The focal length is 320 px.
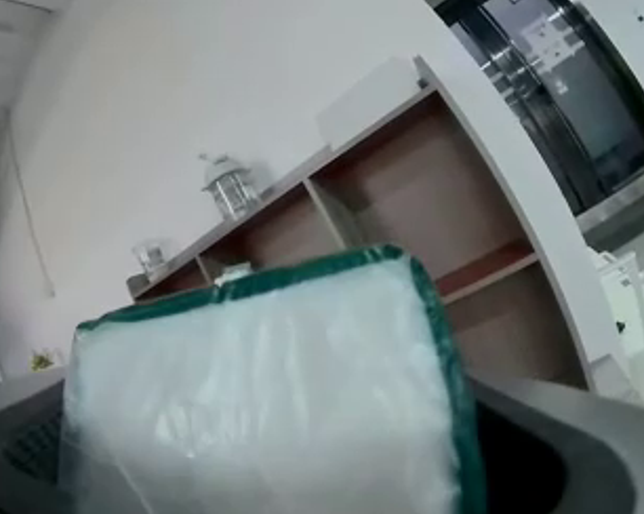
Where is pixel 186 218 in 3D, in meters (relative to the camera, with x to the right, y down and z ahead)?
(-0.371, -0.103, 0.814)

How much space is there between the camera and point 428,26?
0.498m

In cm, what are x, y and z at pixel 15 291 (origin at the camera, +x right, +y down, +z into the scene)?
(-219.7, 32.6, 168.6)

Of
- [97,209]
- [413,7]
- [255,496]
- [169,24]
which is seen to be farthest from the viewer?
[97,209]

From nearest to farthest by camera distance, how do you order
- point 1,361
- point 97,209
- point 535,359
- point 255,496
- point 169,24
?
point 255,496 → point 535,359 → point 169,24 → point 97,209 → point 1,361

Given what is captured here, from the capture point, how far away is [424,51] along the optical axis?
513 mm

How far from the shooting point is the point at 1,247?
1.731 meters

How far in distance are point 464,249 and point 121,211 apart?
1.019 m

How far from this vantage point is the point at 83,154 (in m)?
0.997

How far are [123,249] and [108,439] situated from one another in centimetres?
111.3

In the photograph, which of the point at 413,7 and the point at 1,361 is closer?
the point at 413,7

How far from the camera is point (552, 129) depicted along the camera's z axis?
2.621 meters

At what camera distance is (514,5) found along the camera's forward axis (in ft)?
7.974

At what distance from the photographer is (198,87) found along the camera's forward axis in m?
0.717

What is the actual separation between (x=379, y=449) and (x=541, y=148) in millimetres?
3515

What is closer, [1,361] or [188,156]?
[188,156]

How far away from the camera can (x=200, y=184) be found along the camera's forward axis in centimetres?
77.1

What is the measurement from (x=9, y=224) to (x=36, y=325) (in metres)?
0.748

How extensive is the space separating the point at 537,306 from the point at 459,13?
11.286 ft

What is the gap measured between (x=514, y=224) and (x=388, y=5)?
0.469m

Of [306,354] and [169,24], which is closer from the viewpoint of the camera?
[306,354]

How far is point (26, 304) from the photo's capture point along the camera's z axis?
160.4cm

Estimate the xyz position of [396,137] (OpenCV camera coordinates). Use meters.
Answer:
(0.142, -0.215, 0.564)
